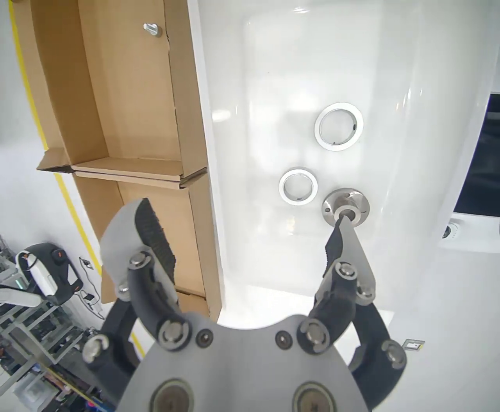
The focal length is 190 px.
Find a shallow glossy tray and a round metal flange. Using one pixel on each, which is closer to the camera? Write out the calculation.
Shallow glossy tray: pixel (391, 58), depth ≈ 16.9 cm
Round metal flange: pixel (345, 206), depth ≈ 22.1 cm
Comparison: 16.9 < 22.1
Answer: shallow glossy tray
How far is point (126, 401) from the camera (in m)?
0.045
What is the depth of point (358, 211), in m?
0.218
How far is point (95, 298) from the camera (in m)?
2.269
